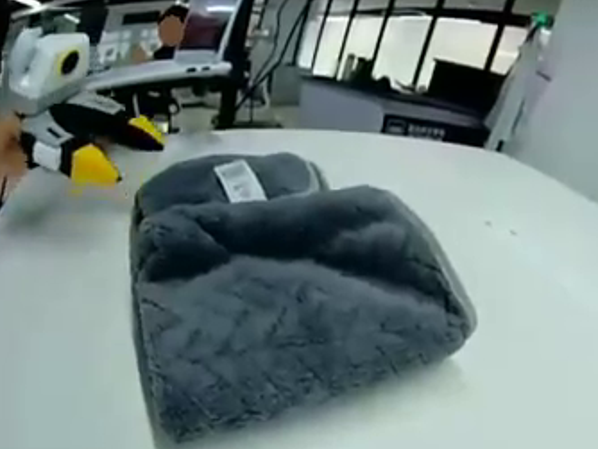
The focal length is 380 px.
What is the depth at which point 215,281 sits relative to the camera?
195mm

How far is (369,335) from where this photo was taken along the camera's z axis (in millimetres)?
170

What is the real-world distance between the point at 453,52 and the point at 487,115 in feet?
5.32

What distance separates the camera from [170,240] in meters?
0.20

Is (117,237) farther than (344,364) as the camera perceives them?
Yes

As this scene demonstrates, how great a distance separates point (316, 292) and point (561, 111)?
2.73 metres

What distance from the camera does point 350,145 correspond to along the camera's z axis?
706mm

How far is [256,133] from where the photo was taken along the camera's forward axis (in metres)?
0.73

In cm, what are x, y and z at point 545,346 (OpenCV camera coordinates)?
(17.4, 8.3, 21.8)

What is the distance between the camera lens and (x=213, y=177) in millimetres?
320

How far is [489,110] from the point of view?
248.6 cm

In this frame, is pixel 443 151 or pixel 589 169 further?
pixel 589 169

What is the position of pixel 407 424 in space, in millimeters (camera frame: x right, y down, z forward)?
(49, 96, 158)

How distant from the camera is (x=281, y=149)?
619 mm

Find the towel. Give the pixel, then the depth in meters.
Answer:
(287, 304), 0.179 meters

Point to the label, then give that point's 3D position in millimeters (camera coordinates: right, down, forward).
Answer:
[242,179], at (-49, -39, 324)

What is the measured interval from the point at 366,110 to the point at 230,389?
233.2cm

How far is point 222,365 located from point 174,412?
2.9cm

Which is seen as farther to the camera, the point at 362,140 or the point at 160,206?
the point at 362,140
